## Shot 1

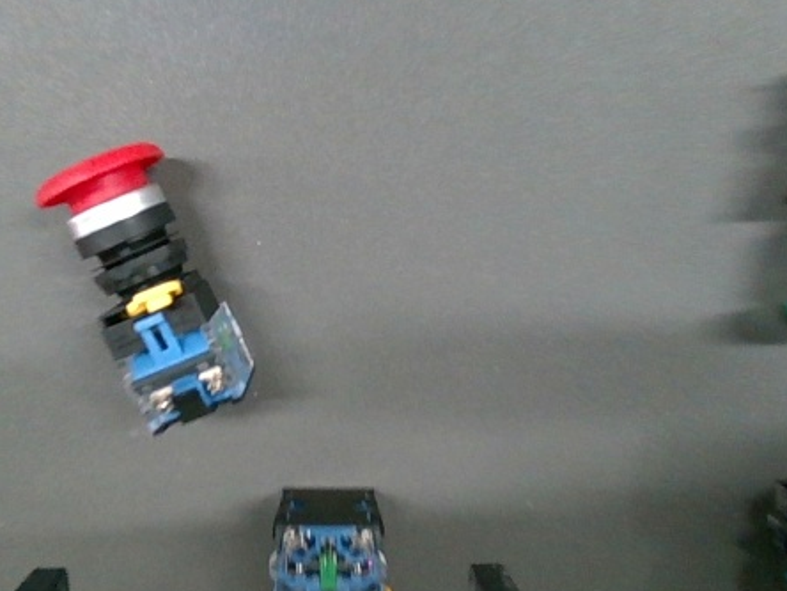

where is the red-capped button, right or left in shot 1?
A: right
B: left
B
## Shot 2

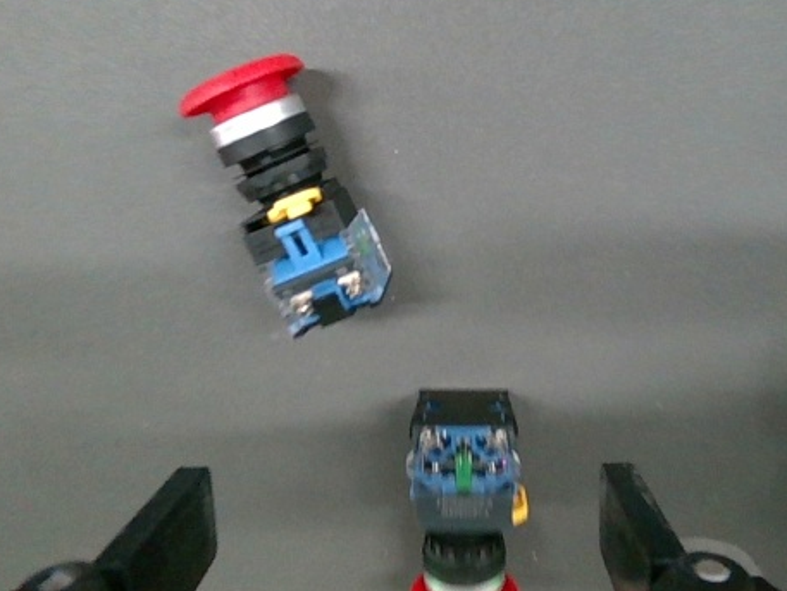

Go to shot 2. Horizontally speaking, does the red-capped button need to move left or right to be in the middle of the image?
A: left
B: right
B
